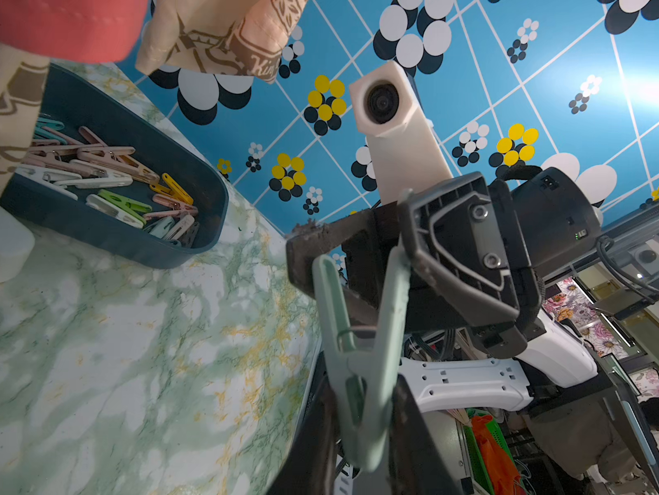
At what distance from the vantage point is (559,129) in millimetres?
463

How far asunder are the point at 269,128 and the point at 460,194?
1.767 ft

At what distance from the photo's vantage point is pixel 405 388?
0.255 ft

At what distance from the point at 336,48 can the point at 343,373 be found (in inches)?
21.45

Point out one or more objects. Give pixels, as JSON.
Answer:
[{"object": "dark tray", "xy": [206, 244]}, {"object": "mint clothespin", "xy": [360, 364]}]

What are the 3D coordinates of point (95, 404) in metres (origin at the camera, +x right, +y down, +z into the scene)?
(-0.208, 0.132, 0.281)

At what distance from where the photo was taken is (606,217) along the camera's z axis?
51.9cm

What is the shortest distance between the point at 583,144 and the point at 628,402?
1.331ft

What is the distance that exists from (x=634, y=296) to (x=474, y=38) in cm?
48.4

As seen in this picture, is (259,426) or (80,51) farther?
(259,426)

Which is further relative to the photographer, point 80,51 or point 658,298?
point 658,298

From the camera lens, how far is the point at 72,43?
0.08 meters

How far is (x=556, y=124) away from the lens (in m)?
0.46

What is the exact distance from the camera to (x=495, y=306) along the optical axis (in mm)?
105

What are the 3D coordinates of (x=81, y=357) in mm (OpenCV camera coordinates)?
(-228, 95, 289)

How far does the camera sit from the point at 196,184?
1.512ft

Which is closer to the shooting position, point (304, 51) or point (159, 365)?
point (159, 365)

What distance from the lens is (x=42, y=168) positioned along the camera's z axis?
1.066 ft
